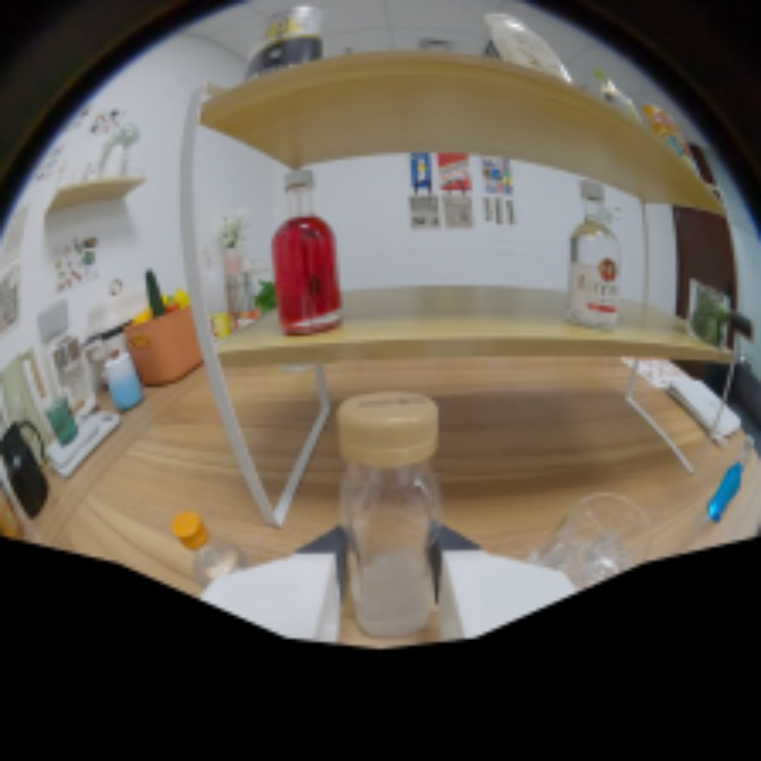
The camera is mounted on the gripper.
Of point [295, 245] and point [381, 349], point [295, 245] is higher.
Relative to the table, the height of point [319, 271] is 20 centimeters.
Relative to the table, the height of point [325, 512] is 0 centimeters.
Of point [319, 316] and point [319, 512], point [319, 316] is higher.
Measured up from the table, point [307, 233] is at 22 centimeters.
